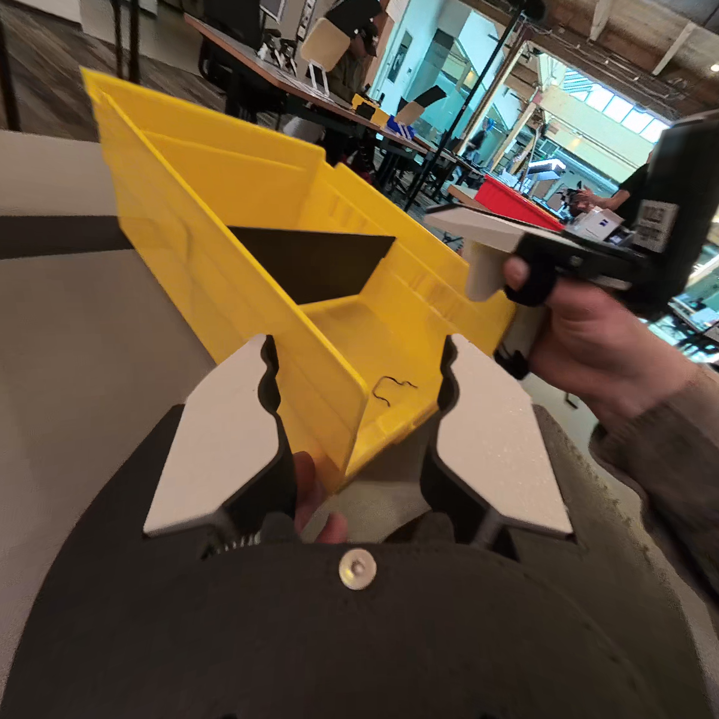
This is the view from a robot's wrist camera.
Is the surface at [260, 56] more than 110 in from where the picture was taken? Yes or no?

no

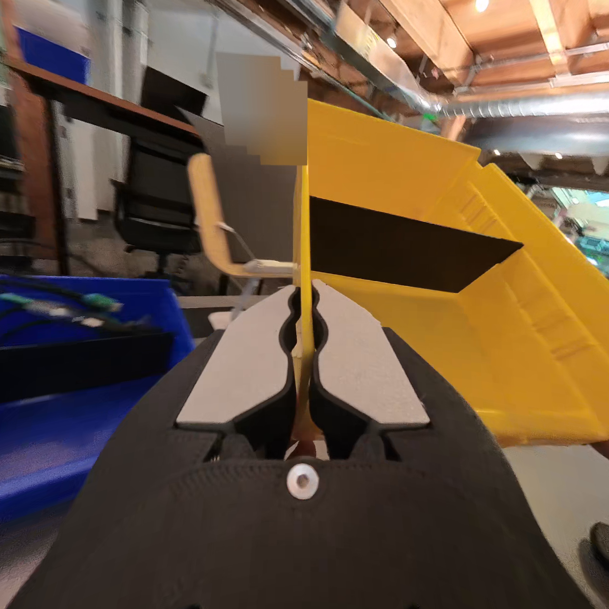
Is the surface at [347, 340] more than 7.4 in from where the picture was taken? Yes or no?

no

